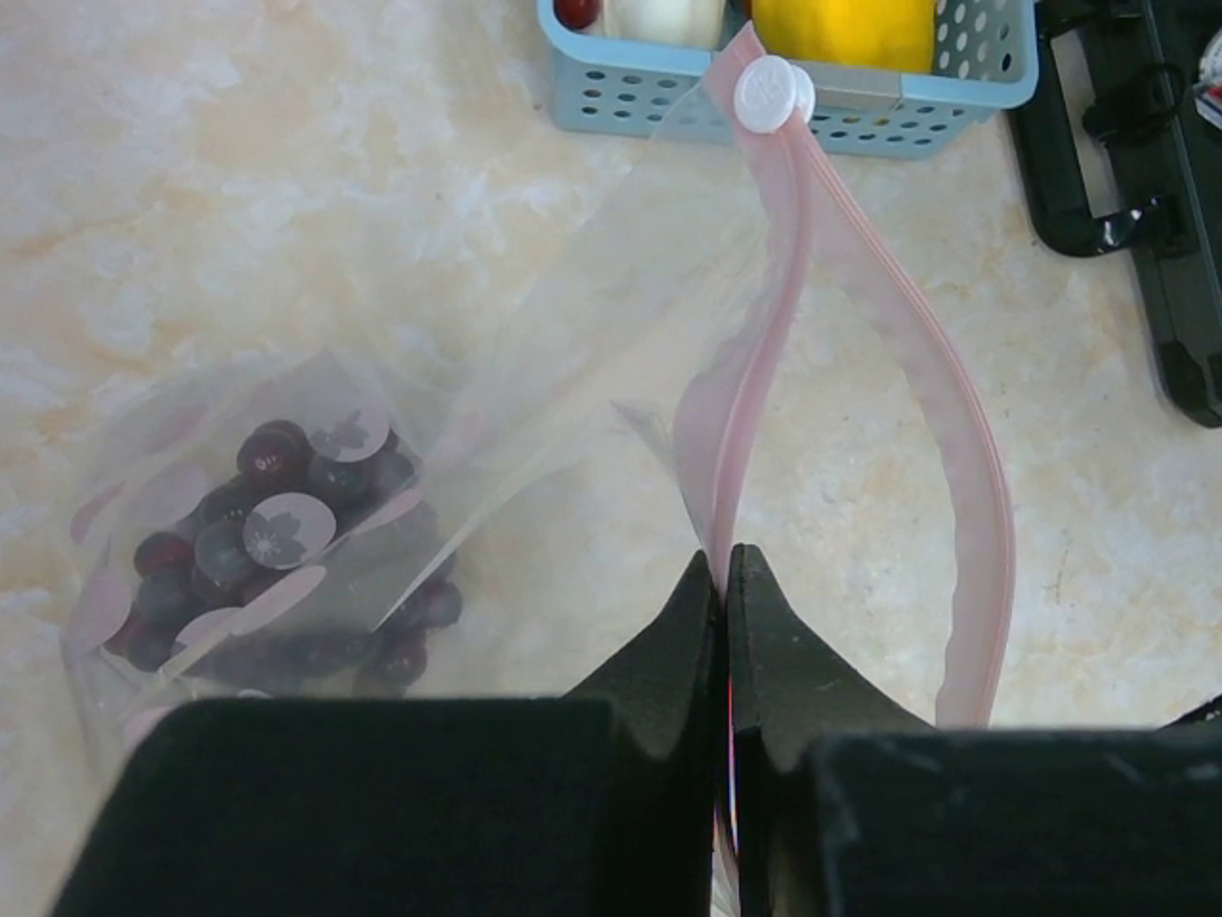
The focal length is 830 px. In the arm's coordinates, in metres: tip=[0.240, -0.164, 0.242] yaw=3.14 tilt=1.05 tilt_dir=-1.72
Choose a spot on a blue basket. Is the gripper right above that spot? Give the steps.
Blue basket: pixel (892, 115)
Going straight down, the gripper lands at: (608, 581)
Offset right in the picture ≈ 0.116 m
Offset up in the picture ≈ 0.205 m
Picture right, in the arm's axes = (cos(yaw), sin(yaw)) = (cos(3.14), sin(3.14)) = (-1.000, 0.002)
Picture up, in the arm's axes = (-sin(yaw), cos(yaw)) = (-0.002, -1.000)
Move = offset right × picture right + offset up × picture up = 0.116 × (-1.000, 0.002) + 0.205 × (-0.002, -1.000) = (-0.116, -0.205) m
New position = tip + move = (0.240, -0.164) + (-0.116, -0.205) = (0.124, -0.369) m
Distance to move = √((-0.116)² + (-0.205)²) = 0.236 m
Lined up (within 0.02 m)? 0.236 ≥ 0.02, so no
